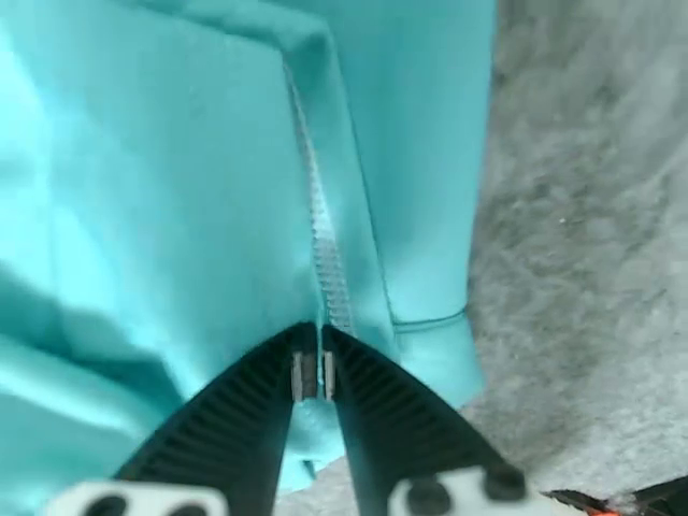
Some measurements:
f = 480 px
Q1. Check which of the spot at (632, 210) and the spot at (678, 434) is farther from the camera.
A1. The spot at (678, 434)

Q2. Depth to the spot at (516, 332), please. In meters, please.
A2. Roughly 0.171m

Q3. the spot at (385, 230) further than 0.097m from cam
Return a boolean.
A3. True

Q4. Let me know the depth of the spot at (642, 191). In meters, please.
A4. Roughly 0.141m

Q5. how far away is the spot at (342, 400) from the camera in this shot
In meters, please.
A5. Roughly 0.111m

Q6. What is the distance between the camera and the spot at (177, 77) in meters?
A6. Roughly 0.098m

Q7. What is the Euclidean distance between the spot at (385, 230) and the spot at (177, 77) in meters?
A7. Roughly 0.060m

